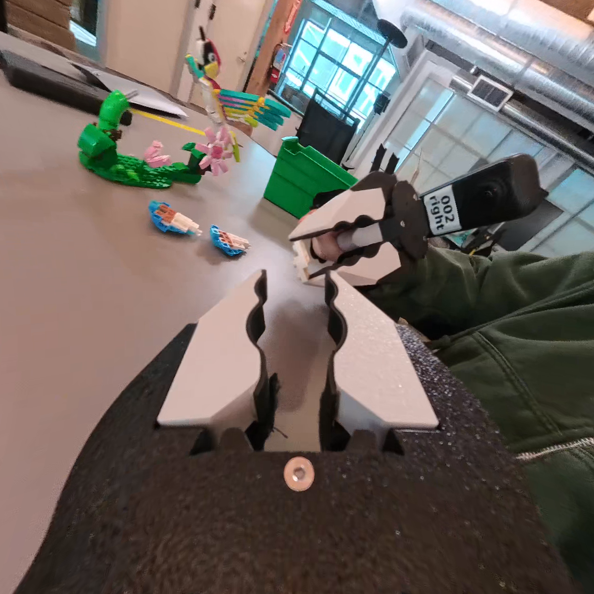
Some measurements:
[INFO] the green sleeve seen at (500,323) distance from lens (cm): 28.2
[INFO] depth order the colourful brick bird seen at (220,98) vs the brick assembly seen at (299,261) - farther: colourful brick bird
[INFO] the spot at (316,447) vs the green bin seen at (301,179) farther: green bin seen at (301,179)
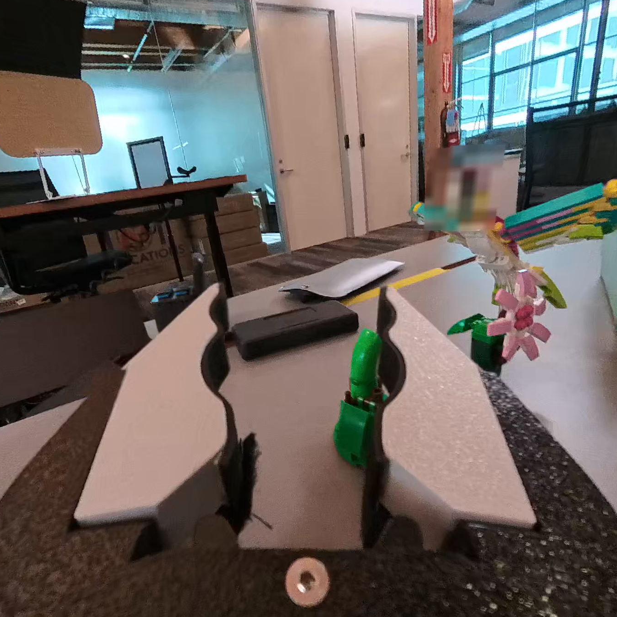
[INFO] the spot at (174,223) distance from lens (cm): 384.3
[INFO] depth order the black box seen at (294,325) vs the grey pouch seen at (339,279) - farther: grey pouch
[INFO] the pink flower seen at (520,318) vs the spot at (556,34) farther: spot at (556,34)
